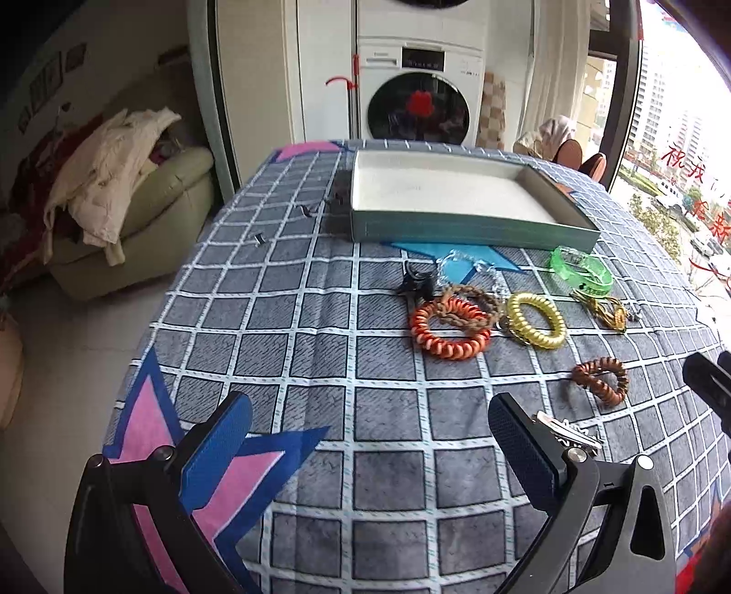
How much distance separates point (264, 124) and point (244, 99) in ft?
0.45

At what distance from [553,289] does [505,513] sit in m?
0.20

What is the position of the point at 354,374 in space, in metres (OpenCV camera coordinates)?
(-0.008, 0.038, 0.171)

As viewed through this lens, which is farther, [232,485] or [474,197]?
[474,197]

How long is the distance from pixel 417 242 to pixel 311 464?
0.21 metres

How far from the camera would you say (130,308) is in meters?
0.91

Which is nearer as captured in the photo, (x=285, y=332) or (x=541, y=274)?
(x=285, y=332)

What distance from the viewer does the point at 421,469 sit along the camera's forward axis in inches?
5.20

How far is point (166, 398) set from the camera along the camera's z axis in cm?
15.7

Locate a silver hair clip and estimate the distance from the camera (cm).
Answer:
[569,434], 13.2 cm

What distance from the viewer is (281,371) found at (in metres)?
0.17

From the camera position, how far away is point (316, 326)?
19.8 cm

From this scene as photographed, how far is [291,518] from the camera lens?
11.3 cm

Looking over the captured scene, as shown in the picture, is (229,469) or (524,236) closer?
(229,469)

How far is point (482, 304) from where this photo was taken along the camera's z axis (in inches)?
8.22

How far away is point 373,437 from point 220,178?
1.28 m

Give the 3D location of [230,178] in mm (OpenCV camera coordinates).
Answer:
(-598, -583, 1021)

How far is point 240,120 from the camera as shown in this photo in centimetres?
83.0
